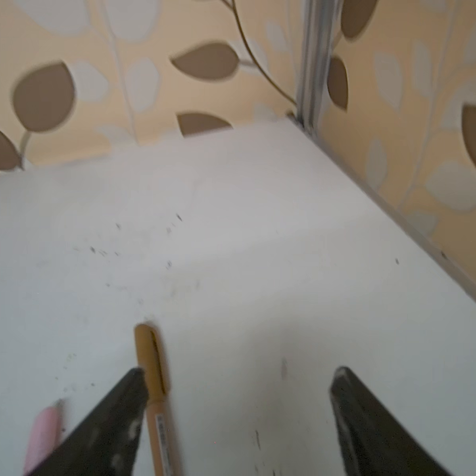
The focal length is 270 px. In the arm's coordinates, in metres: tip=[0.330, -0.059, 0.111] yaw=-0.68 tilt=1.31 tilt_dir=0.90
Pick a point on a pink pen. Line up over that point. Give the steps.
Pink pen: at (41, 432)
Where the gripper would land: (244, 453)
Error right in the image ≈ -0.134 m
Error up in the image ≈ 0.013 m
Image right, in the arm's axes = (cos(yaw), sin(yaw)) = (cos(-0.68), sin(-0.68)) = (0.778, -0.629)
Image up, in the arm's axes = (-sin(yaw), cos(yaw)) = (0.629, 0.778)
Move = error right × image right + error up × image up = -0.134 × (0.778, -0.629) + 0.013 × (0.629, 0.778) = (-0.096, 0.094) m
Goal = tip + move = (0.330, -0.059) + (-0.096, 0.094) = (0.234, 0.035) m
Length of the move = √((-0.096)² + 0.094²) = 0.134 m
Lined up before moving (within 0.02 m)? 0.134 ≥ 0.02, so no
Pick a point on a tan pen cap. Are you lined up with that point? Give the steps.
Tan pen cap: at (150, 359)
Where the gripper would land: (244, 453)
Error right in the image ≈ -0.068 m
Error up in the image ≈ 0.052 m
Image right, in the arm's axes = (cos(yaw), sin(yaw)) = (cos(-0.68), sin(-0.68)) = (0.778, -0.629)
Image up, in the arm's axes = (-sin(yaw), cos(yaw)) = (0.629, 0.778)
Move = error right × image right + error up × image up = -0.068 × (0.778, -0.629) + 0.052 × (0.629, 0.778) = (-0.020, 0.083) m
Goal = tip + move = (0.330, -0.059) + (-0.020, 0.083) = (0.310, 0.024) m
Length of the move = √((-0.020)² + 0.083²) = 0.085 m
Lined up (within 0.02 m)? 0.085 ≥ 0.02, so no
